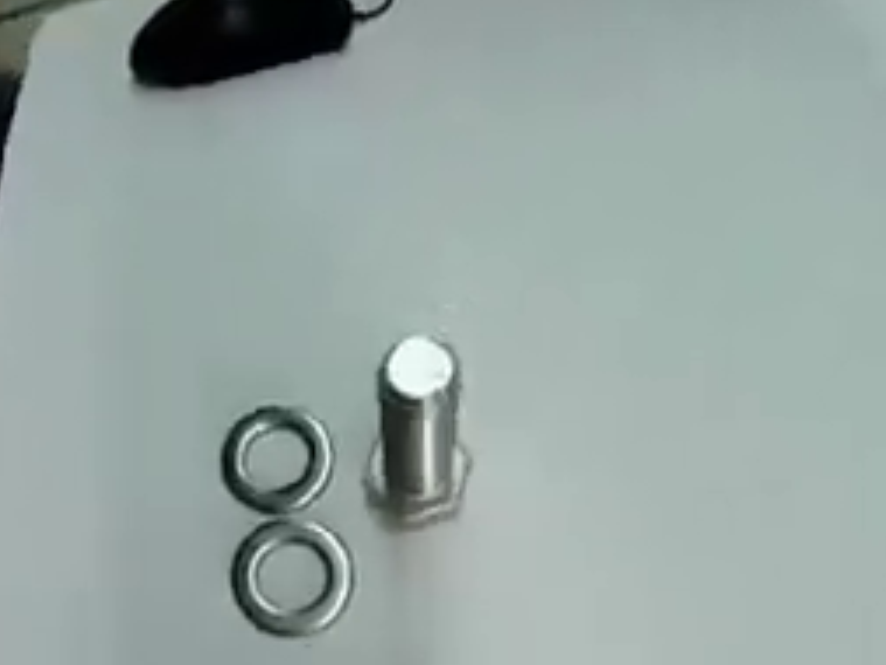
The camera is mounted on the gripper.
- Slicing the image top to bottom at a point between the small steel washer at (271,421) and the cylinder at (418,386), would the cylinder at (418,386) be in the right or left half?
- right
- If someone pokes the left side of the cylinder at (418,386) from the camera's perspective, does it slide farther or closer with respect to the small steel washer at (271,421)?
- farther
